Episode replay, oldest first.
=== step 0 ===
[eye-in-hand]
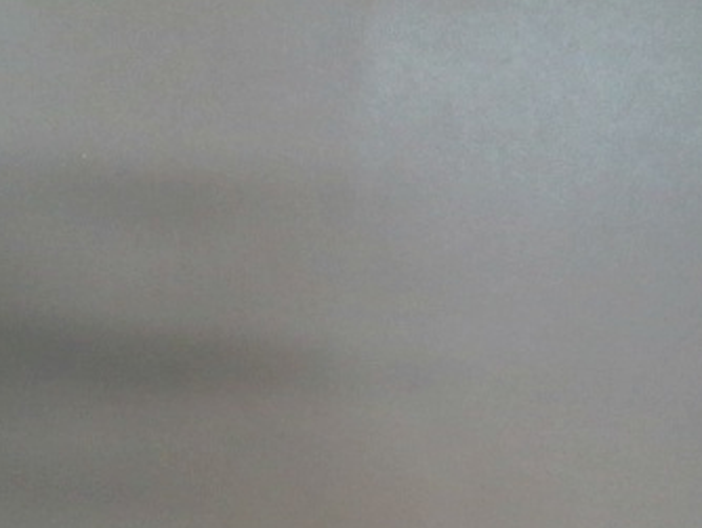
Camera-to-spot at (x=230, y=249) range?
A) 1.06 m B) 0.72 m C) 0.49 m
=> C
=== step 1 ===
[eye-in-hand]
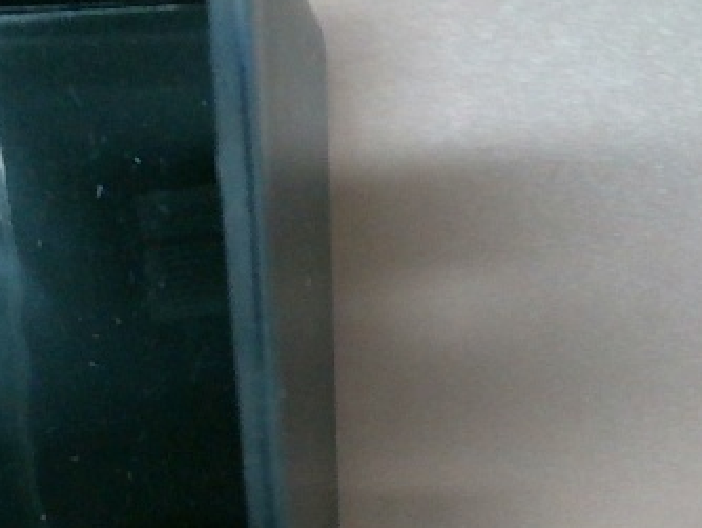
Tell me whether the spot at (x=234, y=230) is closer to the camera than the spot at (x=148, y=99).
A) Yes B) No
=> A
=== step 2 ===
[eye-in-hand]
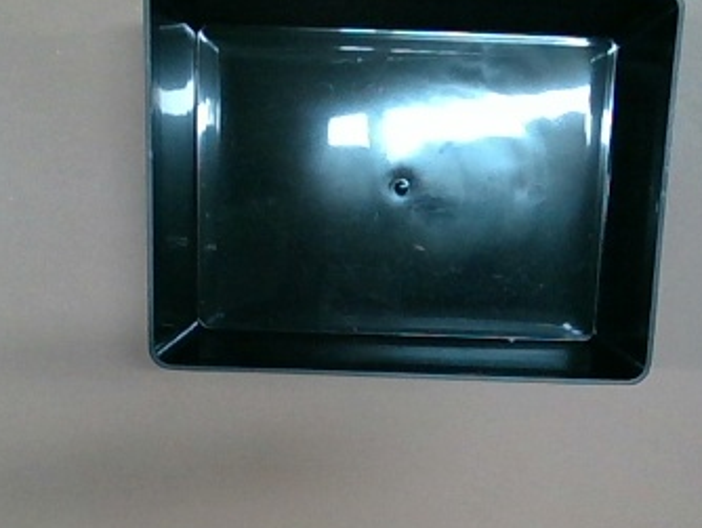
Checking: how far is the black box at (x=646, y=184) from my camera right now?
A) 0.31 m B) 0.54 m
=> B
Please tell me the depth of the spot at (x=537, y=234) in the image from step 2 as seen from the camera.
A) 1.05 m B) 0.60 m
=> B
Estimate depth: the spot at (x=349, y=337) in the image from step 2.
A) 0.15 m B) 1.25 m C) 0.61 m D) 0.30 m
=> C
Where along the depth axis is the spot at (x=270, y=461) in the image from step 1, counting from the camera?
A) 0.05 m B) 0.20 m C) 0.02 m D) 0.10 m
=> D
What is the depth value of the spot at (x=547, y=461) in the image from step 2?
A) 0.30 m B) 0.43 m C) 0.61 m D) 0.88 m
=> C
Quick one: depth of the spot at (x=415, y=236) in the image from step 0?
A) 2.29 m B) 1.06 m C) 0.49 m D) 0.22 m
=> C
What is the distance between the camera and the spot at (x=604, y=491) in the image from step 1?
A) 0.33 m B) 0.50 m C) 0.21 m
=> C
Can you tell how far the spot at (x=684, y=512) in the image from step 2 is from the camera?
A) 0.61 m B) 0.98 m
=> A
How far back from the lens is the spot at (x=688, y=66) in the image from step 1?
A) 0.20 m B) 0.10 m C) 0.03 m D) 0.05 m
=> A
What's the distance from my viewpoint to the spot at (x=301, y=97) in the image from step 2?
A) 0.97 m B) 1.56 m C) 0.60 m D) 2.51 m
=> C
